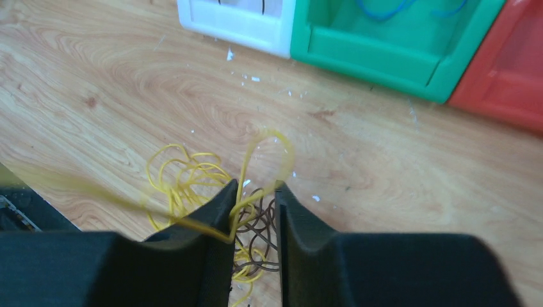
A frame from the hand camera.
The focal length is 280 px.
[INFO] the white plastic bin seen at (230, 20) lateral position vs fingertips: Left: 2.8 centimetres
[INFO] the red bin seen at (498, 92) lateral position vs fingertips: Right: 14.7 centimetres
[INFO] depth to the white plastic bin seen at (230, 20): 24.0 centimetres
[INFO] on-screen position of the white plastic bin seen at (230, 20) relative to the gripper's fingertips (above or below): Above
